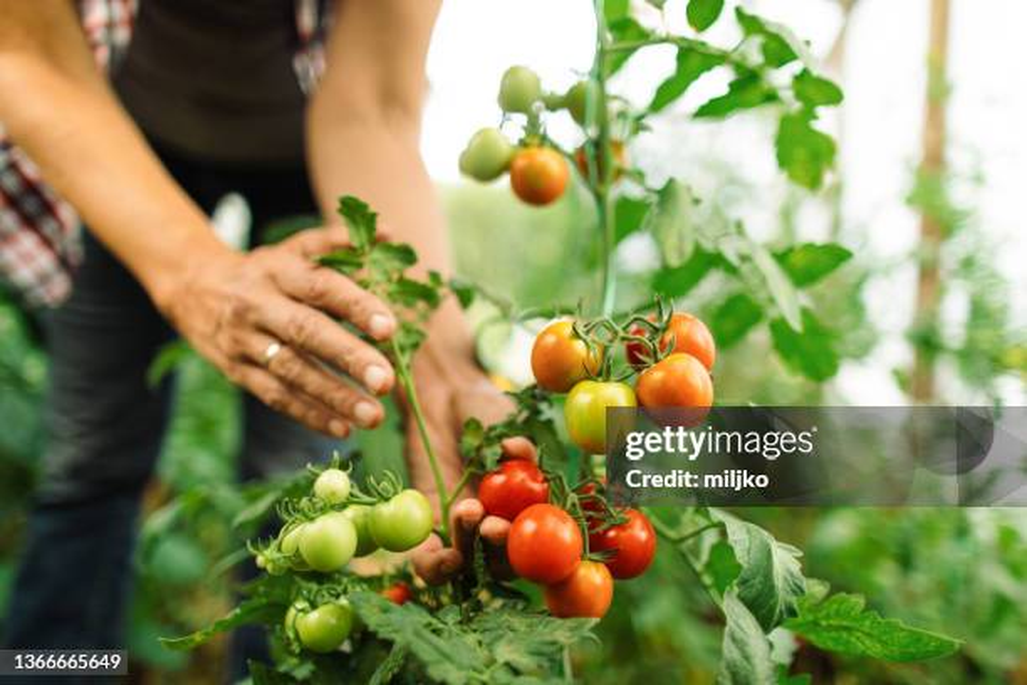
proximity winner the orange tomato at pixel <539, 175> vs the cluster of red tomatoes at pixel <648, 388> ... the cluster of red tomatoes
the orange tomato at pixel <539, 175> width across ... 47 millimetres
the cluster of red tomatoes at pixel <648, 388> estimated length ... 113 millimetres
the tomato stem at pixel <423, 435> distance from lens ... 930 millimetres
